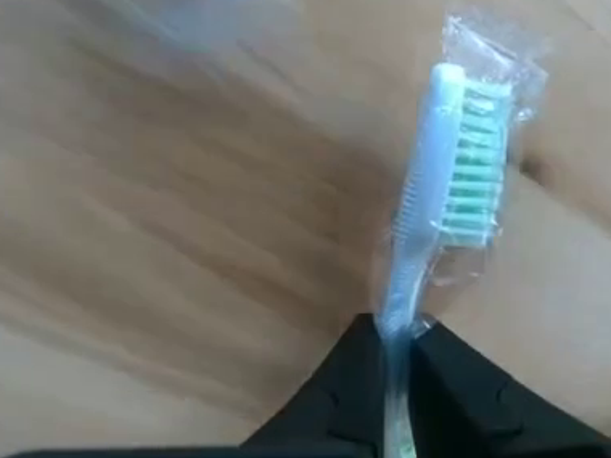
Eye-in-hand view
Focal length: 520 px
- Could you estimate how far the wrapped toothbrush at (444,179) is from the camera?
- 92 millimeters.
- Depth to point (81,338), please.
- 98 millimeters.
- I'd like the distance from the camera to point (12,220).
- 90 millimeters.
- Looking at this photo, what's the depth of point (41,343)?
- 97 millimeters.
- Estimate, in the real 3D scene, the distance from point (81,338) to the wrapped toothbrush at (444,179).
- 72 millimeters.
